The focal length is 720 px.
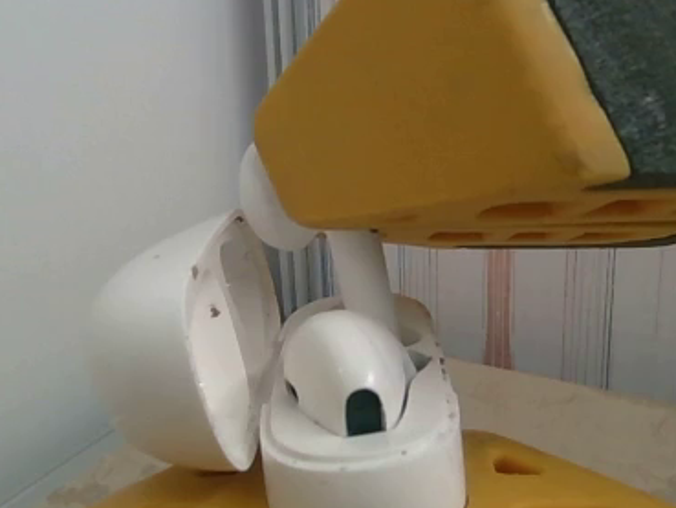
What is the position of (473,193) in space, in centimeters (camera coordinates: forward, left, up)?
(6.8, -1.3, 0.6)

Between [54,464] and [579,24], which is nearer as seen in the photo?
[579,24]

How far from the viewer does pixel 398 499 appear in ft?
0.213

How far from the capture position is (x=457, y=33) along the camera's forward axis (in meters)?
0.066

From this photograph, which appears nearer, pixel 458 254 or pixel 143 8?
pixel 143 8

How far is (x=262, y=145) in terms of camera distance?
0.083m

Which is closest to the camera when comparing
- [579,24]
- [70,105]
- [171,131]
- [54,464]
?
[579,24]

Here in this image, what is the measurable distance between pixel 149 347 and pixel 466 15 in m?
0.043

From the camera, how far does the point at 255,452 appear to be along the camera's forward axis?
78mm

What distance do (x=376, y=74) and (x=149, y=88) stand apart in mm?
710

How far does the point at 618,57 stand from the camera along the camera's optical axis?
63 mm

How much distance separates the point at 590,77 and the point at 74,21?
0.668 m

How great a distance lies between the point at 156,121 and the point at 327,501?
72.9 cm

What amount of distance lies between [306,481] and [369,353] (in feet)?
0.043

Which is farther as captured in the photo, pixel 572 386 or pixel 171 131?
pixel 171 131

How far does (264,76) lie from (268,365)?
816mm

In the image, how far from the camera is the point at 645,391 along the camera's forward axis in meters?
0.733

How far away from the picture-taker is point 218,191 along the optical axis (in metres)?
0.856

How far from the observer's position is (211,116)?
0.822m

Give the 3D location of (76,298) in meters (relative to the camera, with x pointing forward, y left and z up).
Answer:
(0.699, 0.251, -0.041)

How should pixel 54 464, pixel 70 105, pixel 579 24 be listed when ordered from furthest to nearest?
pixel 54 464
pixel 70 105
pixel 579 24

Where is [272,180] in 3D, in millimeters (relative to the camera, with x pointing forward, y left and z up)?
(84, 8, 9)

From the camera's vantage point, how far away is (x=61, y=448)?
2.343 feet
